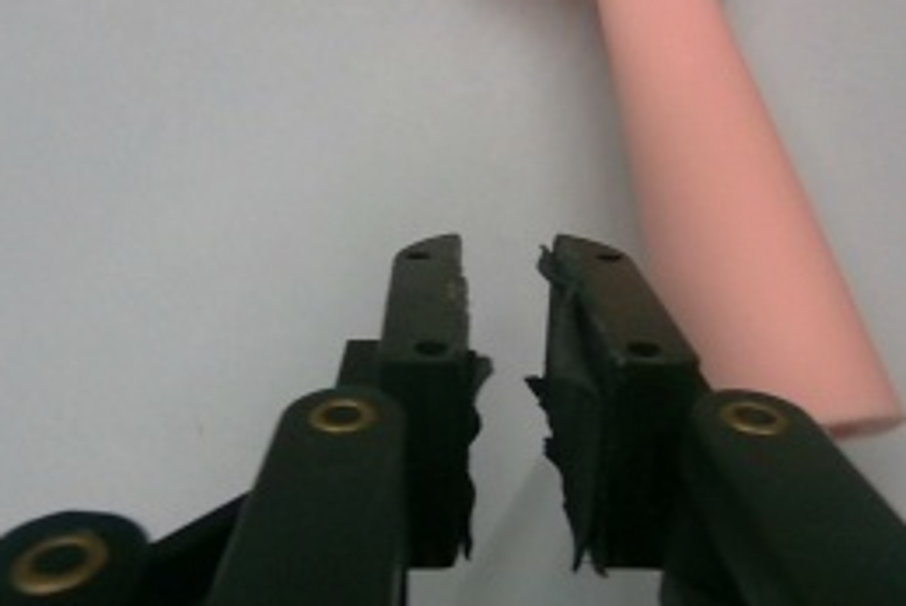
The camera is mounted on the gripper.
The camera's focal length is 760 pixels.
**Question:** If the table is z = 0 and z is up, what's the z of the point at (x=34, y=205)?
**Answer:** Approx. 0.000 m

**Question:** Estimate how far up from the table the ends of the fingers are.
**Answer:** Approx. 0.024 m

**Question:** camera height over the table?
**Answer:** Approx. 0.128 m

